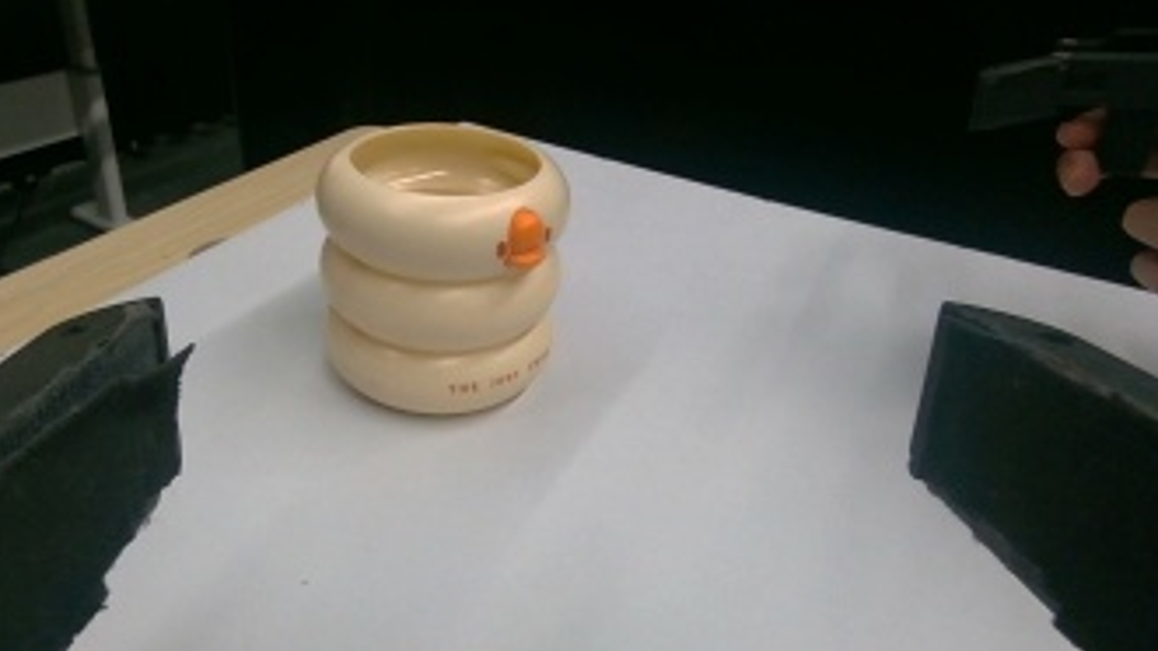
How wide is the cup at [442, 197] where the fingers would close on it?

9.7 cm

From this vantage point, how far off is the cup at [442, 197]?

27.6 cm

